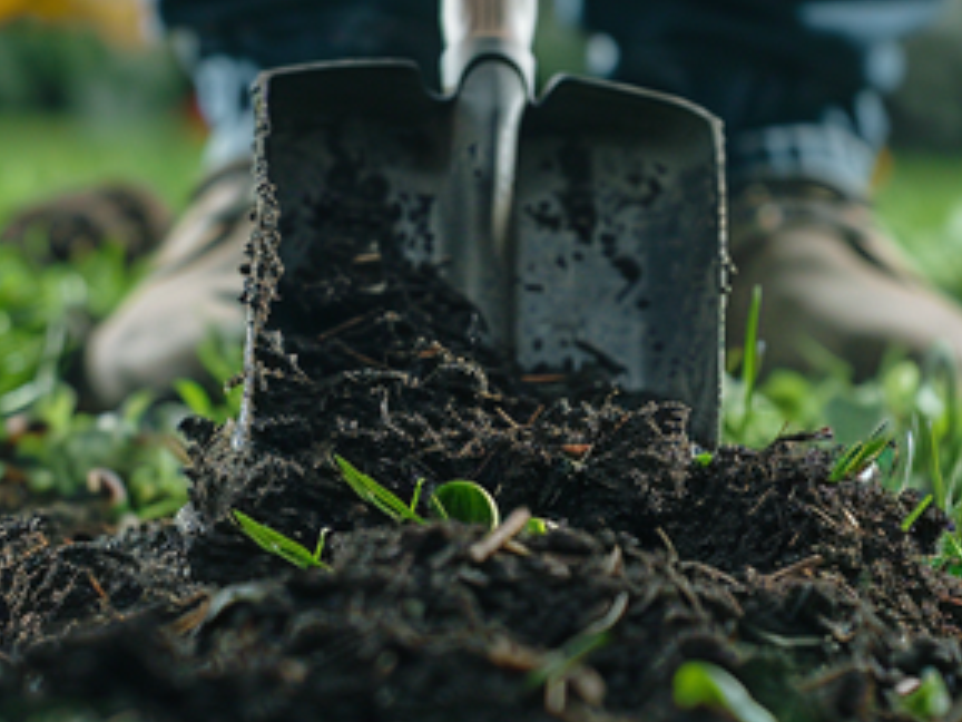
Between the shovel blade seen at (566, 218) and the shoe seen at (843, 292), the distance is 22.4 centimetres.
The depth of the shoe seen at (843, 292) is 106.3 centimetres.
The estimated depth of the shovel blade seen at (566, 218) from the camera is 88.8 centimetres.
